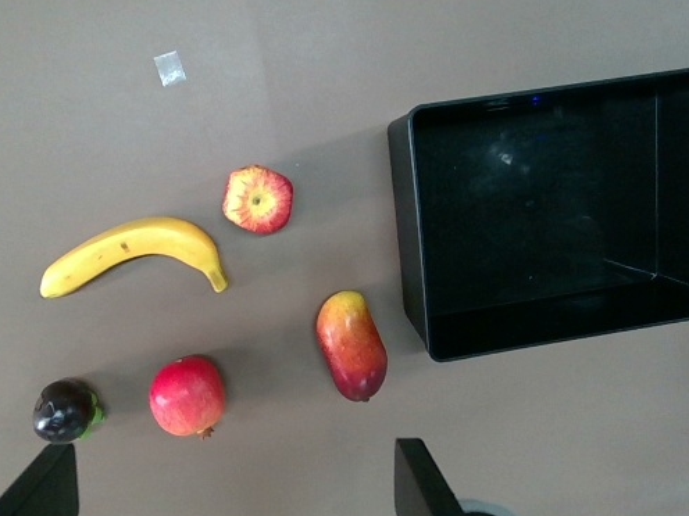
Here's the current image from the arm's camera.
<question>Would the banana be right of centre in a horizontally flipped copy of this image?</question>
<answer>Yes</answer>
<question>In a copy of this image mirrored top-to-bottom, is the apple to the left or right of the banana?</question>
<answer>Right</answer>
